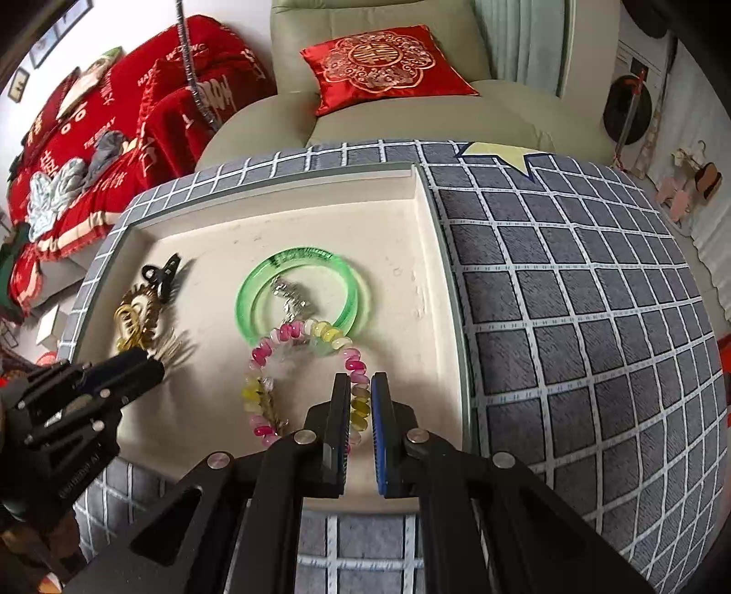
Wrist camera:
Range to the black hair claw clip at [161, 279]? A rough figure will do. That's 182 mm.
